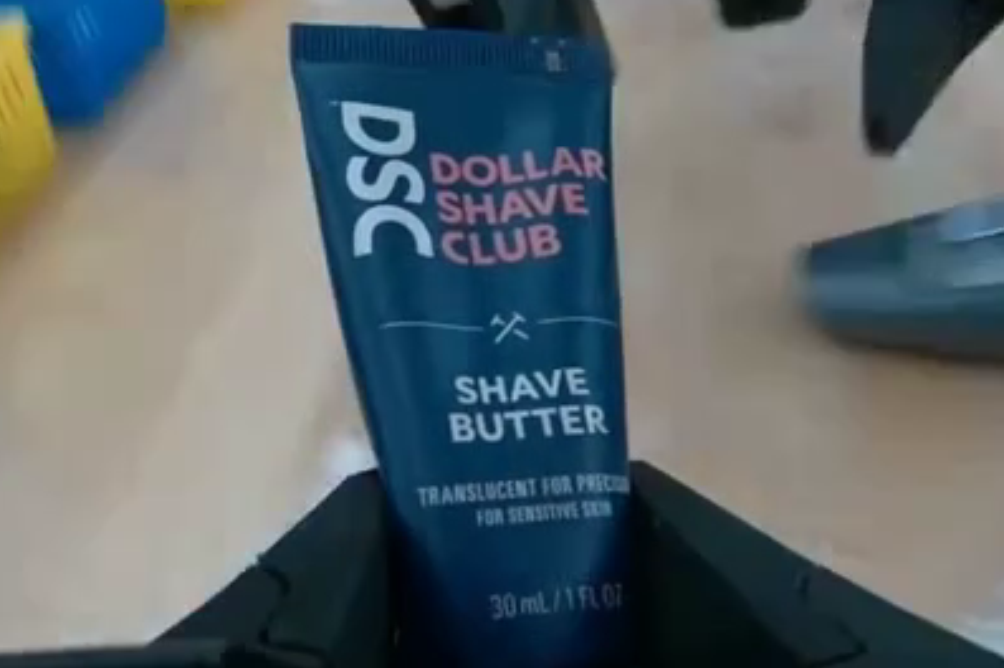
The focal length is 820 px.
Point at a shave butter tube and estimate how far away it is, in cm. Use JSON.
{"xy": [479, 315], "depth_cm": 8.5}
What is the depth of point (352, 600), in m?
0.069
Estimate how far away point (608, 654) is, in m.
0.086
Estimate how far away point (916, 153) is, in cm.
25.8
